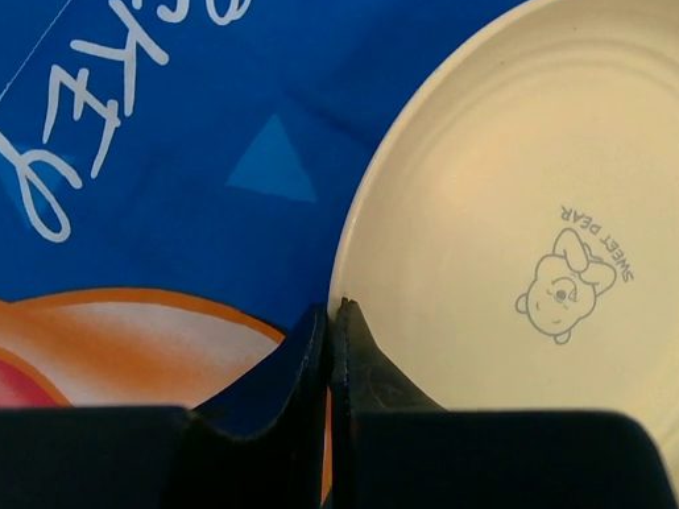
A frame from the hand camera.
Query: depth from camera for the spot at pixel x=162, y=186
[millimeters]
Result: Somewhere near 193 millimeters.
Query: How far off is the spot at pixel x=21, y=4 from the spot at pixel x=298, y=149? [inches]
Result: About 4.3 inches.
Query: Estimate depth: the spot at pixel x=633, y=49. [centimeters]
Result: Looks like 15.7 centimeters.
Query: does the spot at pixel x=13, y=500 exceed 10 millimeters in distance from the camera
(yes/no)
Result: yes
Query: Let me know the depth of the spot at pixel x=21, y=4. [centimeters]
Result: Its depth is about 18.3 centimeters.
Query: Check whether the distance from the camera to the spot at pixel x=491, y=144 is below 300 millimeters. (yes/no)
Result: yes
